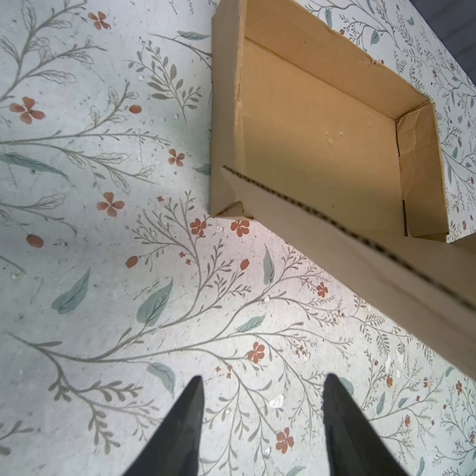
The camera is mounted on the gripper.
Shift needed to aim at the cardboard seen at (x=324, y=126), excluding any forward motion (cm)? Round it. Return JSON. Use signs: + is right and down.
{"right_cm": 7, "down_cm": -6}
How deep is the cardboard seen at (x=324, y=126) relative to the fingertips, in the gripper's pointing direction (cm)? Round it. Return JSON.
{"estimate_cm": 24}
